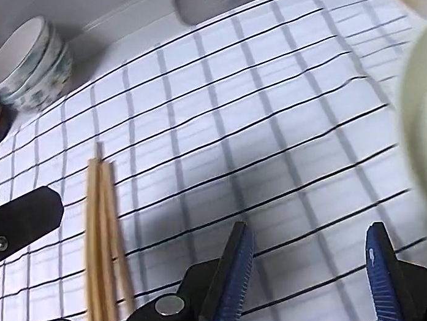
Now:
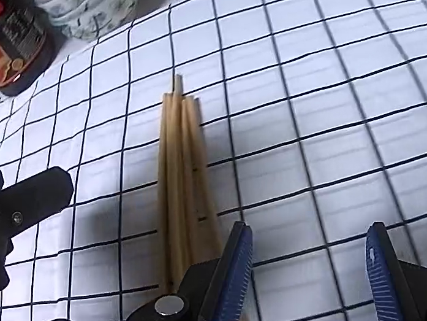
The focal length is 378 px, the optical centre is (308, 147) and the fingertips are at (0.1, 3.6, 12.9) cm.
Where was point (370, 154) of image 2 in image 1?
[230, 200]
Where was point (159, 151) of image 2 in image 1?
[86, 207]
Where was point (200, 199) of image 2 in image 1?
[112, 246]
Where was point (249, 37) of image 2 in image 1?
[151, 105]
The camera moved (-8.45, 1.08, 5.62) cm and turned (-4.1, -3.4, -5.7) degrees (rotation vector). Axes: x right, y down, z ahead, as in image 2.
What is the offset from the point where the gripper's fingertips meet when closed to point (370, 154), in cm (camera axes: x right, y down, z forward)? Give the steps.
Match in image 1: (230, 200)
Lens distortion: small
Corrected for the turn = (230, 200) rotated by (4.1, 3.4, 5.7) degrees = (250, 166)
Shift in x = 250 - 370 = -120 px
Pixels from centre = 250 - 308 = -58 px
Depth = (focal length · move right - pixels from centre · move ahead) / shift = (378 · (-8.45) - (-58) · 5.62) / (-120) = (-3194.1 - (-325.96)) / (-120) = -2868.14 / (-120) = 23.9 cm
Right of the camera = (x - centre x) · depth / focal length = (370 - 308) · 23.9 / 378 = 3.9 cm
Down from the camera = (y - centre y) · depth / focal length = (154 - 147) · 23.9 / 378 = 0.4 cm
Offset = (right, down, depth) - fingertips = (3.9, 0.4, 23.9) - (0.1, 3.6, 12.9) = (3.8, -3.2, 11.0) cm
If I closed now, would that point be between the fingertips? no
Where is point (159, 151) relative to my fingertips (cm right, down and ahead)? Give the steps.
Match in image 1: (86, 207)
Lens distortion: too large to triangulate
Estimated depth ≈ 27.2 cm
Right of the camera ≈ -11.3 cm
Down from the camera ≈ 0.3 cm
Offset = (right, down, depth) - fingertips = (-11.3, 0.3, 27.2) - (0.1, 3.6, 12.9) = (-11.4, -3.3, 14.3) cm
If I closed now, would that point be between the fingertips? no
